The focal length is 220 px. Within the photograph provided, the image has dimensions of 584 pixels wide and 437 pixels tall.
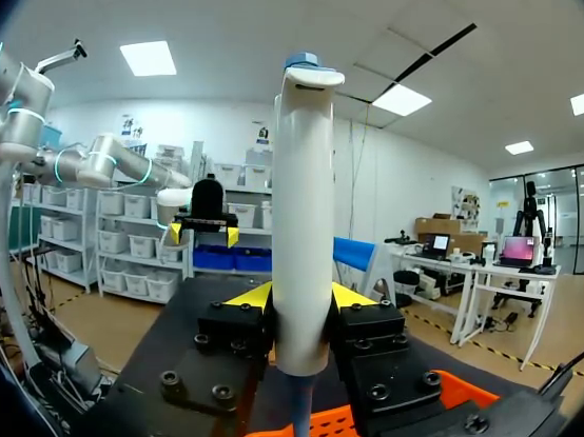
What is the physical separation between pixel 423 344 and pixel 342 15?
2.013 metres

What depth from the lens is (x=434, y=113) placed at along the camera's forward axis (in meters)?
2.371

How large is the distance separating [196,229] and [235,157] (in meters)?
2.409

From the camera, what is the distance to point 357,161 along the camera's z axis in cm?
306.5

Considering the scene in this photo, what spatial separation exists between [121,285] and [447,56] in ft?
13.275

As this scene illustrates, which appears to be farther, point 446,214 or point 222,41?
point 446,214

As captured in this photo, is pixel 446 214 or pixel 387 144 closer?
pixel 387 144

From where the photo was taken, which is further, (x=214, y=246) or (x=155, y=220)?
(x=214, y=246)

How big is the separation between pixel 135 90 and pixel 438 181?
5224mm

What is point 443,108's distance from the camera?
2207 millimetres

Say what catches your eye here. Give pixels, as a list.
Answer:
- white pipette [304,222]

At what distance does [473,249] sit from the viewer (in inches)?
105.03

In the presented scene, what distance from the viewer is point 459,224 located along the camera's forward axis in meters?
3.264

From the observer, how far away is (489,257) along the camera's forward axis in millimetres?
1295

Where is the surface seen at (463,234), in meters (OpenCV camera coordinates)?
(2.558, 0.283, 2.616)

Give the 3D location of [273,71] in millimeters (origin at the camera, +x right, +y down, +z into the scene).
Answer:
(-217, -1573, 2006)

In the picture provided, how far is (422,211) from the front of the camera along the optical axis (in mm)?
3391

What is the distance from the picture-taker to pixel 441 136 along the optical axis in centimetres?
304.2
